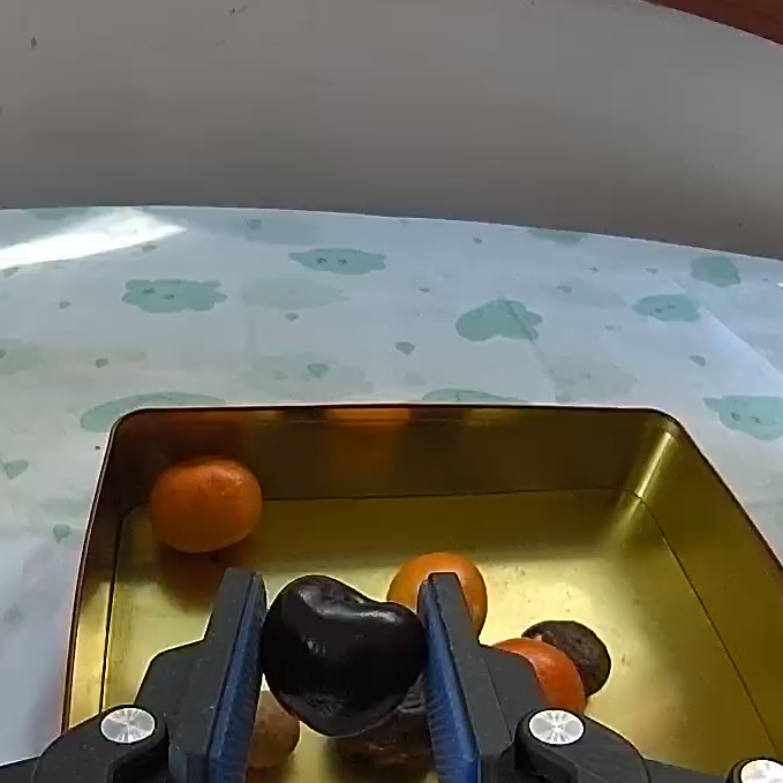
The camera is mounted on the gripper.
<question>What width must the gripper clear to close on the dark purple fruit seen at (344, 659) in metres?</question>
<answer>0.026</answer>
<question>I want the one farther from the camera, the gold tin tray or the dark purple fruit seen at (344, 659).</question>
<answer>gold tin tray</answer>
